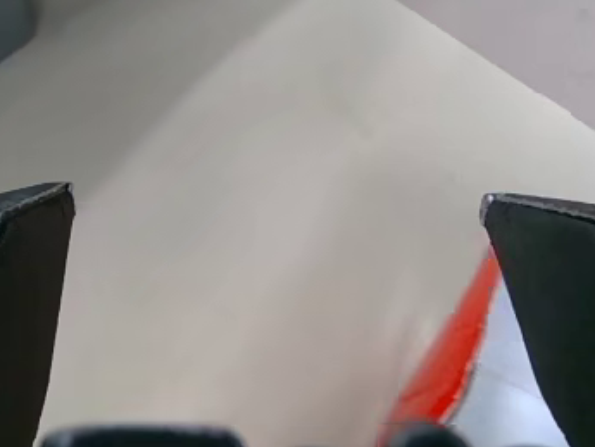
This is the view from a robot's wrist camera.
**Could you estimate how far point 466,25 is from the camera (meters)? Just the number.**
0.318

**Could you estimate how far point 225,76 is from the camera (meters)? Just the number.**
0.286

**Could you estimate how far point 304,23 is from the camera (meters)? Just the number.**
0.308

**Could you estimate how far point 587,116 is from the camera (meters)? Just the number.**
0.293

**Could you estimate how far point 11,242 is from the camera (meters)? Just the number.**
0.072

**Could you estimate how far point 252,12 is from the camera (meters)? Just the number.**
0.309

